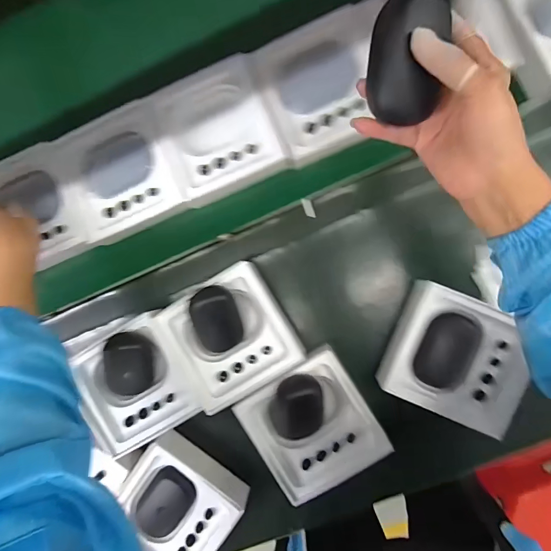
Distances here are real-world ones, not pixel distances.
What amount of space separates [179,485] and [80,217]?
0.35 m

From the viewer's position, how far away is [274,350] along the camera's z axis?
43.4 cm

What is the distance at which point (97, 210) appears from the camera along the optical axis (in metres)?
0.46

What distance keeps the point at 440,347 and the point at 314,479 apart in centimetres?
21.4

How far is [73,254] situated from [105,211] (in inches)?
2.58

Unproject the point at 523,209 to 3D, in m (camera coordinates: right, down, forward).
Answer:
(0.176, -0.047, 0.257)

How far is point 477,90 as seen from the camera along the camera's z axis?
0.801 ft

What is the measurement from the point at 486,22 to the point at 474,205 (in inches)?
10.64

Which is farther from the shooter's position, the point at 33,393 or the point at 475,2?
the point at 475,2

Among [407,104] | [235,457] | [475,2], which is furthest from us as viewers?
[235,457]

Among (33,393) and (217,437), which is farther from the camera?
(217,437)

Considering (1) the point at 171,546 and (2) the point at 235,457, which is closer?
(1) the point at 171,546

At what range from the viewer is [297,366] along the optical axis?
427 millimetres

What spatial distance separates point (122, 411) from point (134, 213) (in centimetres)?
25.1

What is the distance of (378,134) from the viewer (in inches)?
11.94

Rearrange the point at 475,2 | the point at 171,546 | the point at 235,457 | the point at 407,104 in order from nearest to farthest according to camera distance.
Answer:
1. the point at 407,104
2. the point at 475,2
3. the point at 171,546
4. the point at 235,457

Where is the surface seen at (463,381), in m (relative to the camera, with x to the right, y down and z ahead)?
(0.214, 0.121, 0.413)

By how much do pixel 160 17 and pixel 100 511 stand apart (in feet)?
2.98

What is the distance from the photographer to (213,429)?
0.52 m

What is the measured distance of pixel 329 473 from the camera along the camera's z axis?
423 mm

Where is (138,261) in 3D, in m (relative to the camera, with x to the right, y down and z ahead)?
(-0.235, -0.025, 0.624)

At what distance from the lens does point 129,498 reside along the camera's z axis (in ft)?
1.46

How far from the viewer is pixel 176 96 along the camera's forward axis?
0.44 metres
